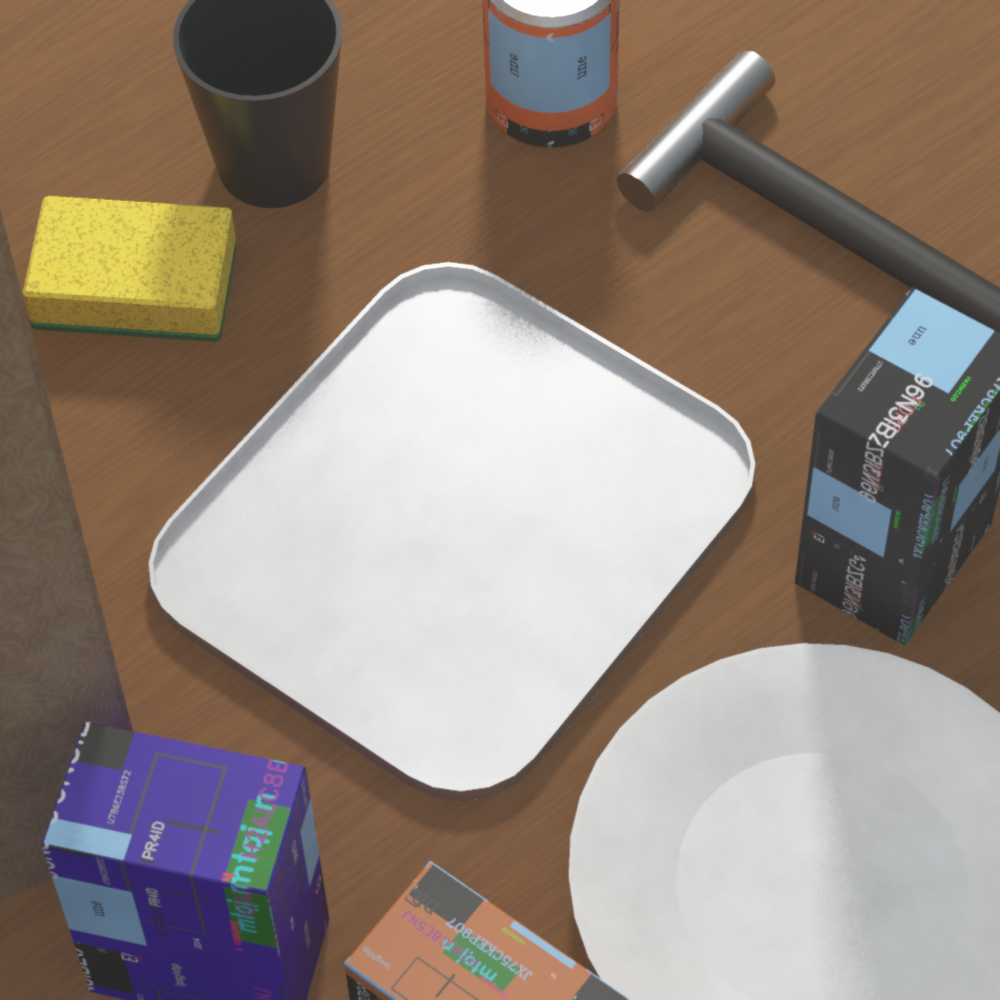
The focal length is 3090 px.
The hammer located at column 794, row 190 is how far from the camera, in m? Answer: 1.67 metres
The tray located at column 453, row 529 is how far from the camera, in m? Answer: 1.59 metres
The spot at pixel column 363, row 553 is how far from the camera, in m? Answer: 1.58 metres
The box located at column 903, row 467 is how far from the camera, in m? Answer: 1.42 metres
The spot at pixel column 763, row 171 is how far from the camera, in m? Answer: 1.68 metres
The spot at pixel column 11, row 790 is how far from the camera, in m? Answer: 1.40 metres
